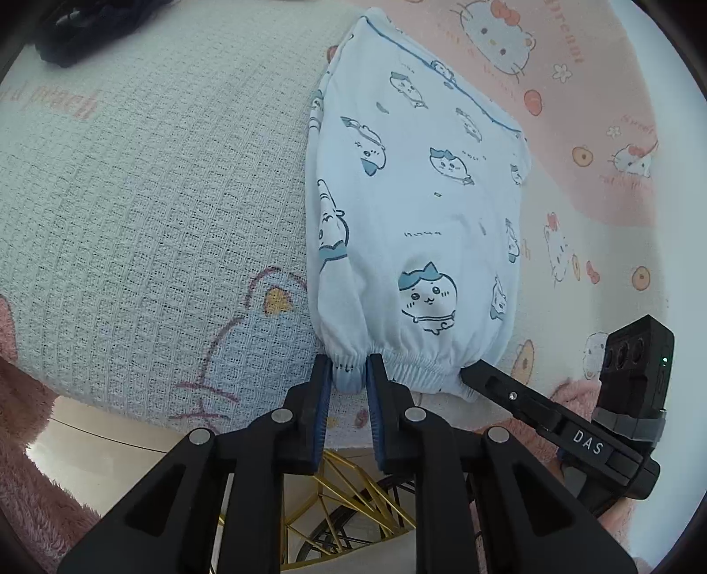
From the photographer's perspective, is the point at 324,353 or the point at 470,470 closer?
the point at 470,470

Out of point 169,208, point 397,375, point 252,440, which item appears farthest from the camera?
point 397,375

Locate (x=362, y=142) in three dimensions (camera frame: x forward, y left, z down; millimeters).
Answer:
(141, -7, -89)

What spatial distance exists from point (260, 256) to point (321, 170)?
52mm

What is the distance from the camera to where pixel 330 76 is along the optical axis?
0.442 feet

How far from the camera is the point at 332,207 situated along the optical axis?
124mm

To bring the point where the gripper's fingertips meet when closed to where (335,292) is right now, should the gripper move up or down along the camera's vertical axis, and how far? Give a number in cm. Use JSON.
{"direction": "up", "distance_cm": 3.5}

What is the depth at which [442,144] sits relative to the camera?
17.2 cm

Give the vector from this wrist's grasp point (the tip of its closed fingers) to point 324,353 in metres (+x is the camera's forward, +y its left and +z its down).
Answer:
(0.004, 0.013, -0.004)

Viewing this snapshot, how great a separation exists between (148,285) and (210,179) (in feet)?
0.189

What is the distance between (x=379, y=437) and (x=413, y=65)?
10.71 inches

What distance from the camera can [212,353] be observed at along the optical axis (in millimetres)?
109

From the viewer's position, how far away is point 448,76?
19.9 cm

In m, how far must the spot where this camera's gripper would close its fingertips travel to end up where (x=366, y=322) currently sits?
0.022

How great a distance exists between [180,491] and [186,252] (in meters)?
0.095

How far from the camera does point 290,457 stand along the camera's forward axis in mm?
63

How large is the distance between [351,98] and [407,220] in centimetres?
8.9

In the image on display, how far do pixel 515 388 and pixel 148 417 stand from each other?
0.215 metres

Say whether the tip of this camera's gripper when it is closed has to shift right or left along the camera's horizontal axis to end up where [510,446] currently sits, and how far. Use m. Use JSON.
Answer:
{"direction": "right", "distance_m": 0.048}

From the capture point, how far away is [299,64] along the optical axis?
13.4 cm

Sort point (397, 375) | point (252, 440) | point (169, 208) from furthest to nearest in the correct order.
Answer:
1. point (397, 375)
2. point (169, 208)
3. point (252, 440)

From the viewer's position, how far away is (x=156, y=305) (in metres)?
0.096

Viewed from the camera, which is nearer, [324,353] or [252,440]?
[252,440]

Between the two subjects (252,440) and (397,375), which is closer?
(252,440)

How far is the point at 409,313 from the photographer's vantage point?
0.456 feet

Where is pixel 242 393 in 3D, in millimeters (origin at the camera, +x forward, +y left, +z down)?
(115, 51, 47)

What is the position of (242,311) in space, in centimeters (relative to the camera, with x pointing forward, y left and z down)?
(11.6, 4.9, 0.8)
